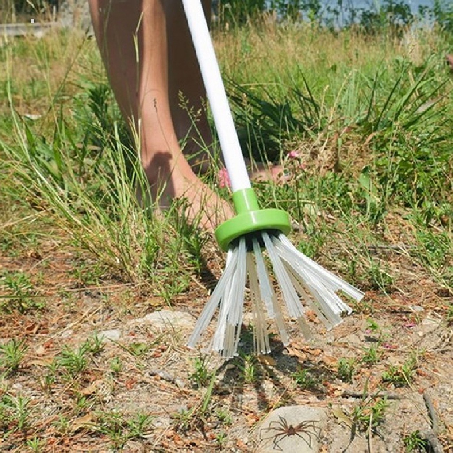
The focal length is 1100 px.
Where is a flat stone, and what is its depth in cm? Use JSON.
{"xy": [166, 320], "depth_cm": 131.3}
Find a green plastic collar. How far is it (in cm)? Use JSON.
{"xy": [250, 220], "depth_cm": 118.3}
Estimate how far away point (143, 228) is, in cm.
144.7
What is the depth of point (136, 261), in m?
1.412
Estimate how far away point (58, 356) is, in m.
1.244
